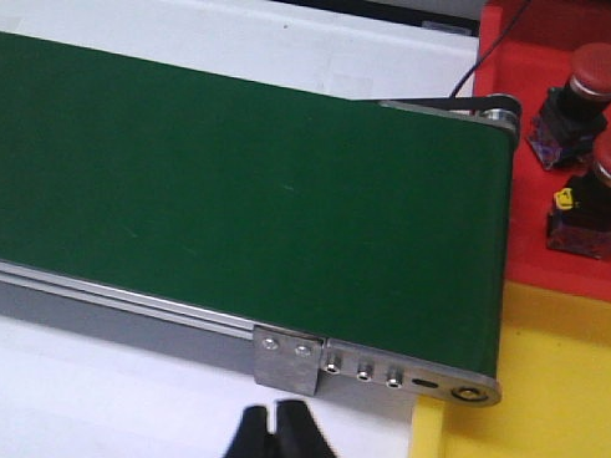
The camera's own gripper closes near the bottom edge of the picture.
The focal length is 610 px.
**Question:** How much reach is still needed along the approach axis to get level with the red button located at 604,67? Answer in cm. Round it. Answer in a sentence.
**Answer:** The red button located at 604,67 lies ahead of the gripper tips, along the gripper axis, by 28 centimetres.

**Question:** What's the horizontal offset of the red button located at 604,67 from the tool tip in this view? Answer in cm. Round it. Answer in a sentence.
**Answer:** Lining my fingers up with the red button located at 604,67 takes a sideways move of 19 centimetres right.

